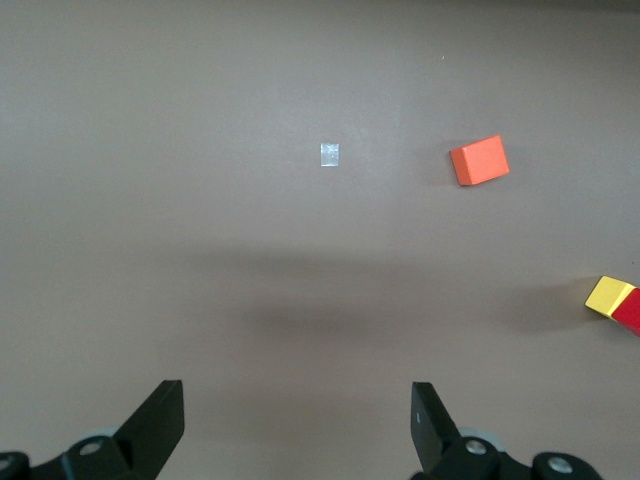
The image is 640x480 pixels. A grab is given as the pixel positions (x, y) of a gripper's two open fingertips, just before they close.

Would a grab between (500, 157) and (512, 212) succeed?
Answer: No

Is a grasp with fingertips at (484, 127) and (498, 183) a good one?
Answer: Yes

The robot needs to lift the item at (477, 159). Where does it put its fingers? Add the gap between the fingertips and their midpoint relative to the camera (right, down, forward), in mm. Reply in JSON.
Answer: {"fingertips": [[453, 140], [498, 178]], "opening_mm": 80, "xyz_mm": [203, -112, 510]}

